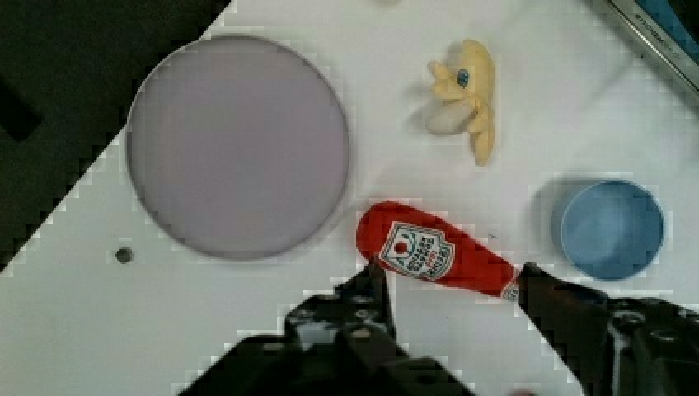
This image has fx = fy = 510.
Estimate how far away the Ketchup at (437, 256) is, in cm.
53.5
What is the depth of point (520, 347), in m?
0.582
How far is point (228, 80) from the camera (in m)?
0.529
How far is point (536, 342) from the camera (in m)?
0.583
